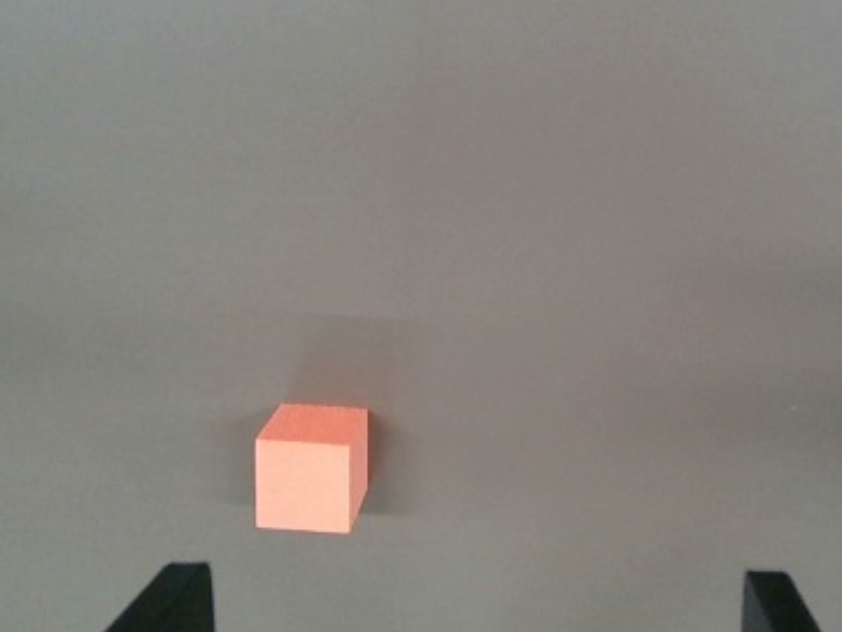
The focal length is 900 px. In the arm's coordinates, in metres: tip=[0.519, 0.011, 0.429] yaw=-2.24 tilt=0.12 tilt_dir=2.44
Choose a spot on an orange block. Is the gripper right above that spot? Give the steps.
Orange block: pixel (310, 447)
Going straight down, the gripper lands at: (524, 195)
Offset right in the image ≈ -0.137 m
Offset up in the image ≈ -0.149 m
Image right, in the arm's axes = (cos(yaw), sin(yaw)) = (cos(-2.24), sin(-2.24)) = (-0.620, -0.784)
Image up, in the arm's axes = (-sin(yaw), cos(yaw)) = (0.784, -0.620)
Move = offset right × image right + offset up × image up = -0.137 × (-0.620, -0.784) + (-0.149) × (0.784, -0.620) = (-0.032, 0.200) m
Goal = tip + move = (0.519, 0.011) + (-0.032, 0.200) = (0.487, 0.211) m
Length of the move = √((-0.032)² + 0.200²) = 0.203 m
Lined up (within 0.02 m)? 0.203 ≥ 0.02, so no
